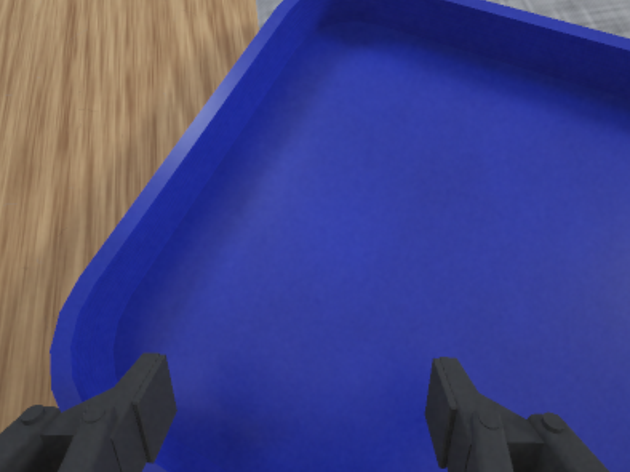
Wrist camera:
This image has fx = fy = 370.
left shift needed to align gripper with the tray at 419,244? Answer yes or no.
No
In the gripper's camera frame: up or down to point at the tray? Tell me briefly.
Needs to go up.
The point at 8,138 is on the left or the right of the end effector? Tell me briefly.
The answer is left.
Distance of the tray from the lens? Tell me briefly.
The depth is 17.2 centimeters.
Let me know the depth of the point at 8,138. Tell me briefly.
The point at 8,138 sits about 21.5 centimeters away.
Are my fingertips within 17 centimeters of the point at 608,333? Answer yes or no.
Yes
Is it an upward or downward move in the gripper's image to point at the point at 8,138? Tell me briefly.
Camera frame says up.
